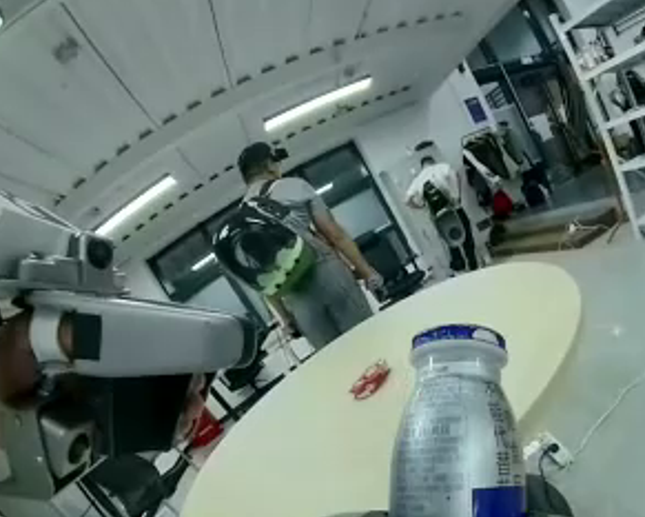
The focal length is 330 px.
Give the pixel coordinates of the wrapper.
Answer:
(371, 380)

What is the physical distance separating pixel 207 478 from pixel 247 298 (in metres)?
4.839

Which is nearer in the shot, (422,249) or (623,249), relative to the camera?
(623,249)

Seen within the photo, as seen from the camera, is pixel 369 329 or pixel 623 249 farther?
pixel 623 249

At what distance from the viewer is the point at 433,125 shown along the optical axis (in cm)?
543.8

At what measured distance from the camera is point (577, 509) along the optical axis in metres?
0.596

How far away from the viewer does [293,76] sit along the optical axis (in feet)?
10.735

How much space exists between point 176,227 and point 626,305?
18.526 ft

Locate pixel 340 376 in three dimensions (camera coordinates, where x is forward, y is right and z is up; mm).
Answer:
(781, 32, -271)

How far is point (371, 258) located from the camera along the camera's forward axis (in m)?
4.045

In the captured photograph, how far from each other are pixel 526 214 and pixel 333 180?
299.4cm

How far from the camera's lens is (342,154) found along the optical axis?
5.693 meters

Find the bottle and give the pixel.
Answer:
(455, 464)

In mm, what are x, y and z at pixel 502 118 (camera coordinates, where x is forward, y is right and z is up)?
(5717, 3024, 2759)

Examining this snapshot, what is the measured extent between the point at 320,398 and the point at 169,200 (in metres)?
4.807

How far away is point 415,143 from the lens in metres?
5.414

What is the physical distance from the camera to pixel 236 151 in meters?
4.759

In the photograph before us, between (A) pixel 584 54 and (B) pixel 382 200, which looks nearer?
(A) pixel 584 54

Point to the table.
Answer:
(304, 447)

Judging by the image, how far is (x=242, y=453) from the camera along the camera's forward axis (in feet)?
2.297
